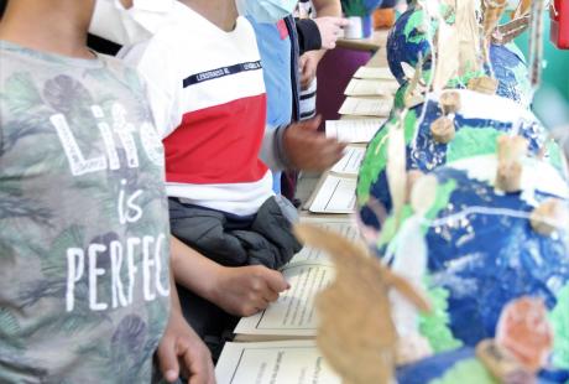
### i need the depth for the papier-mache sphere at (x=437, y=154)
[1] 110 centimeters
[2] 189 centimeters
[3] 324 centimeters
[2] 189 centimeters

